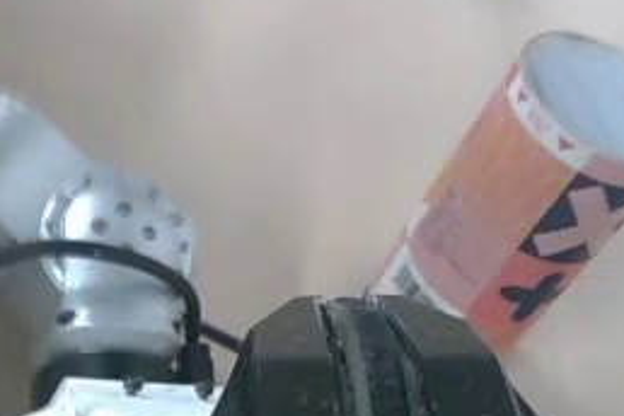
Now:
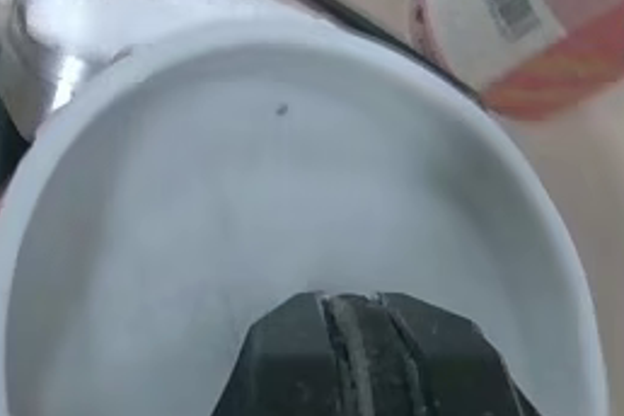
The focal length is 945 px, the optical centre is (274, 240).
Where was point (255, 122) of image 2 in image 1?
out of view
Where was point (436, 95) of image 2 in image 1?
hidden
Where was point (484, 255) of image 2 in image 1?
out of view
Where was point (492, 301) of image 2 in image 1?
out of view
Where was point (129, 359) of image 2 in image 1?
out of view
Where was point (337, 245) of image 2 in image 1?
out of view
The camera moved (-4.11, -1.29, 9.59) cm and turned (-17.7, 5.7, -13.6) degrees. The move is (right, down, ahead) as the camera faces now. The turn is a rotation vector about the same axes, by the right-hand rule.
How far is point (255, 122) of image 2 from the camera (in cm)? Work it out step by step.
Same point in image 1: out of view, so can't triangulate
Estimated depth ~ 10.8 cm
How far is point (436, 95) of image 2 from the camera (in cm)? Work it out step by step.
Same point in image 1: hidden, so can't triangulate
Estimated depth ~ 11.1 cm
